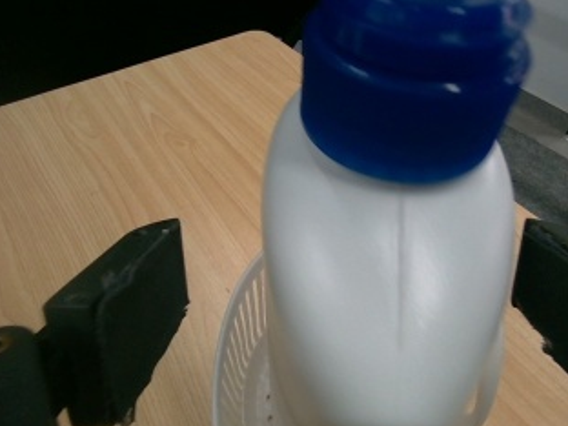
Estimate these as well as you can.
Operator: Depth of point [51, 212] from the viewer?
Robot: 34.1 cm
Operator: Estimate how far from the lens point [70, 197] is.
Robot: 35.1 cm
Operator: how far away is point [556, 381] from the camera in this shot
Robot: 23.7 cm
